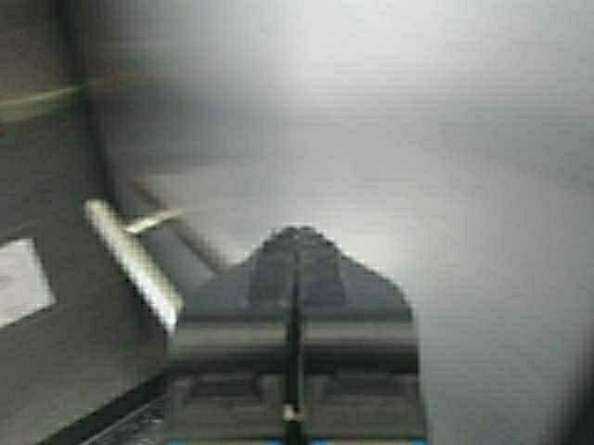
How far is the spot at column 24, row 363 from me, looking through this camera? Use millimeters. About 973 mm from the camera.
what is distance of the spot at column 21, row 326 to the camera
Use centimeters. Roughly 92.4 cm from the viewpoint.
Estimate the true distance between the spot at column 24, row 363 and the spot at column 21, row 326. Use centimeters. Approximately 8.9 cm.
